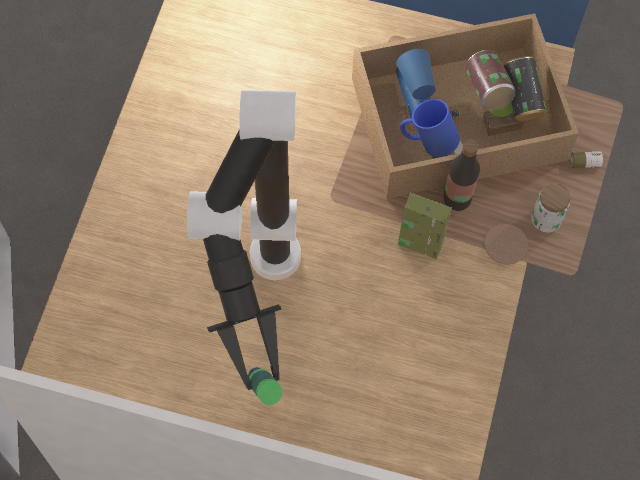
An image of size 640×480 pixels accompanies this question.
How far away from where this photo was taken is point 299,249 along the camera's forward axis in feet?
8.557

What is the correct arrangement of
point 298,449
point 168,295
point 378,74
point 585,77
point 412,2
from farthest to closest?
point 585,77
point 412,2
point 378,74
point 168,295
point 298,449

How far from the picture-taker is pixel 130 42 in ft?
12.490

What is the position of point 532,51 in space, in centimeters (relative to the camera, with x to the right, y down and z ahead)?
(46.2, -40.9, 278.4)

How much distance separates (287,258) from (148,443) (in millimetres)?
459

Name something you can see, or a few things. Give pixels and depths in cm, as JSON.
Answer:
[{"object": "bottle", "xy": [462, 177], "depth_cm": 255.3}, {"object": "coaster", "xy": [506, 244], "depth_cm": 265.1}]

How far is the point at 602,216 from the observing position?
359.6 centimetres

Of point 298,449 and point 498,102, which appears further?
point 498,102

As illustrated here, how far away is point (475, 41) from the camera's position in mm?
2772

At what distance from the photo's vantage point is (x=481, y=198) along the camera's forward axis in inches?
106.21

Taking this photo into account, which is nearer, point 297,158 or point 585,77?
point 297,158

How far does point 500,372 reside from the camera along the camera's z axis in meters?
2.542

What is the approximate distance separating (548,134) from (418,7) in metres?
0.585

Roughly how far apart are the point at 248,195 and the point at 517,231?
1.858ft

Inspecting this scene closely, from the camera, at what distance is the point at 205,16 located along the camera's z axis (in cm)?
287.4

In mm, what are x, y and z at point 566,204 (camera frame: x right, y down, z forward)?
(494, -71, 2572)

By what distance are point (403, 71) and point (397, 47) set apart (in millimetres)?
76

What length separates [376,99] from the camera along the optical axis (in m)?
2.789
